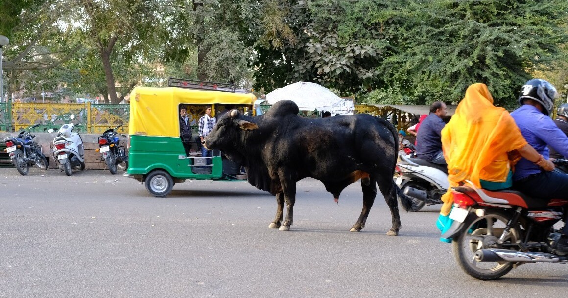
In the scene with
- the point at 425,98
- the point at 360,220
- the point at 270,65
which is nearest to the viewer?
the point at 360,220

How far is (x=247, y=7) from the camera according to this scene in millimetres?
17688

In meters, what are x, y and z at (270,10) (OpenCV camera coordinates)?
(-0.43, -4.46, 17.81)

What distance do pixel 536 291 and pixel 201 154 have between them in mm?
6977

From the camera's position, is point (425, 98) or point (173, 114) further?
point (425, 98)

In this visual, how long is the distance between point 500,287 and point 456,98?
13101mm

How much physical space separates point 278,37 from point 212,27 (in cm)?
223

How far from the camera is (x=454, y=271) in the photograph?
212 inches

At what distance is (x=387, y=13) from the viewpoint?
17.7 meters

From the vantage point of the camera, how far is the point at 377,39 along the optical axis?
18328mm

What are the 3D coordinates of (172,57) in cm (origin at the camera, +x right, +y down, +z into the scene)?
(-402, -327, 1986)

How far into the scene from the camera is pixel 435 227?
25.3ft

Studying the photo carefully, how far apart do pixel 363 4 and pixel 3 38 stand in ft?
37.1

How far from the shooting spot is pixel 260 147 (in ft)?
24.8

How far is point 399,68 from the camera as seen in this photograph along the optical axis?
58.7ft

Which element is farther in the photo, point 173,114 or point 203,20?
point 203,20

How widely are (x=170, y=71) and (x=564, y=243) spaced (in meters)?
35.3

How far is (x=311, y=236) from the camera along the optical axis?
698 centimetres

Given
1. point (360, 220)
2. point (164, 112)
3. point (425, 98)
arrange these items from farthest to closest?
1. point (425, 98)
2. point (164, 112)
3. point (360, 220)

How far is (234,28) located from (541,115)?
1451 centimetres

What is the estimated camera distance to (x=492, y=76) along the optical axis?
54.6 feet

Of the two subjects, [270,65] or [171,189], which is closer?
[171,189]

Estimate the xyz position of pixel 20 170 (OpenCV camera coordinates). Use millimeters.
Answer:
(-6324, 517, 13273)
